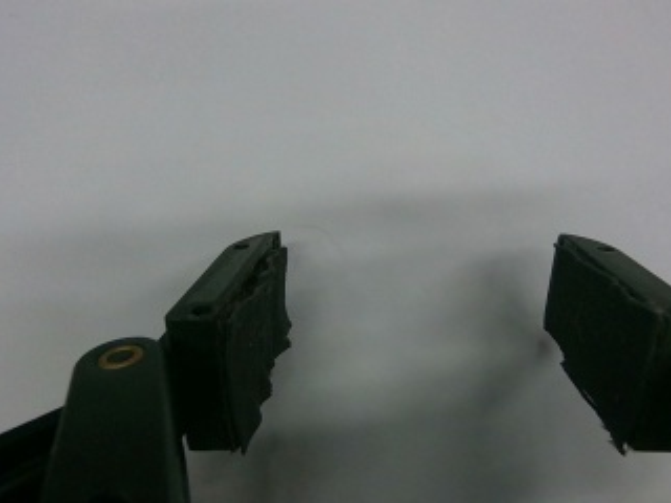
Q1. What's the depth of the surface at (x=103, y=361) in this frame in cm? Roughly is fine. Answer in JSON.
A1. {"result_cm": 7}

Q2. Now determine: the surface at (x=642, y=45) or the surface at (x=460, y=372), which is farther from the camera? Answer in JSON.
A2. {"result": "surface at (x=642, y=45)"}

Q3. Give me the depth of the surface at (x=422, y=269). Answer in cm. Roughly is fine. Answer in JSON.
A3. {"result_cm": 11}

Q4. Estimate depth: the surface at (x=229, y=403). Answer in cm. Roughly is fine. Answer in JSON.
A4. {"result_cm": 7}

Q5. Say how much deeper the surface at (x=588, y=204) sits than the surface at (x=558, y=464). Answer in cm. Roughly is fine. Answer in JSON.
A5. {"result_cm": 3}

